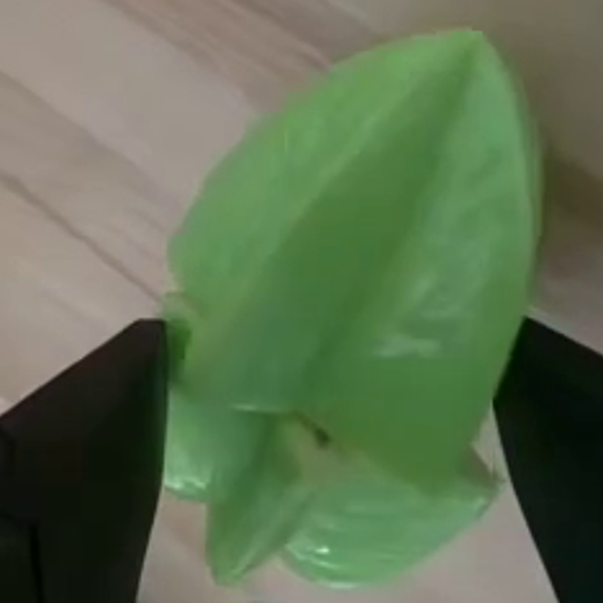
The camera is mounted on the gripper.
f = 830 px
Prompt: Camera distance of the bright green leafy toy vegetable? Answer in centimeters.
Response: Roughly 9.0 centimetres from the viewpoint.

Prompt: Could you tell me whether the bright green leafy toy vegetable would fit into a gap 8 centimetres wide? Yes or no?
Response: Yes

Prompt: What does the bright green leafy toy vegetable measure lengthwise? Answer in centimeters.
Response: I'd say 6.7 centimetres.

